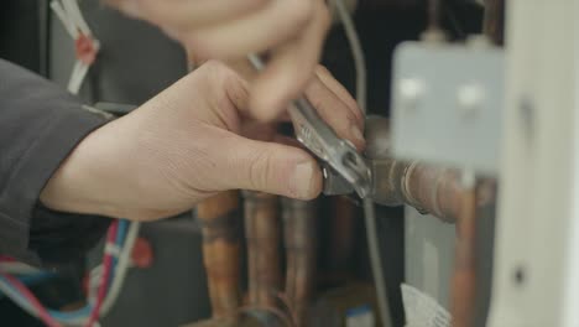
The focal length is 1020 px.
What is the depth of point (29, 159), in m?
0.78
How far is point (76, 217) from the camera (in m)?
0.85
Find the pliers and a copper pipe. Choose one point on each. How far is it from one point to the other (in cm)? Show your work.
Pliers: pixel (327, 148), depth: about 63.2 cm
Copper pipe: pixel (416, 178), depth: about 63.3 cm
Gap across the image: about 5.8 cm
Depth gap = 63.3 - 63.2 = 0.1 cm
Distance = sqrt(gap across the image^2 + depth gap^2) = sqrt(5.8^2 + 0.1^2) = 5.8 cm
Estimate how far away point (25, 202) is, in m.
0.78
